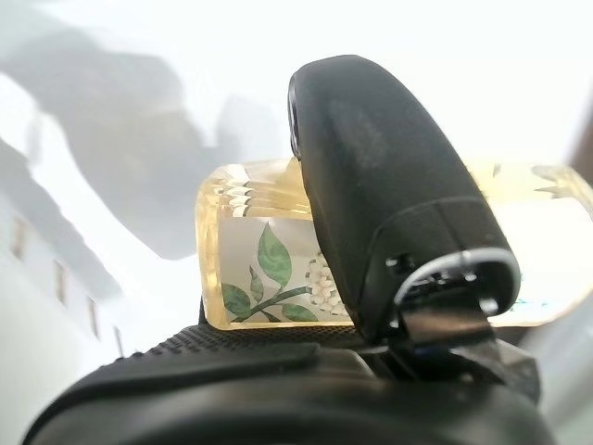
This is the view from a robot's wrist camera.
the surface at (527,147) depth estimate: 214 mm
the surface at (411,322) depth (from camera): 47 mm
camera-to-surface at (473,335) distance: 46 mm
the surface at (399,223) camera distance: 45 mm
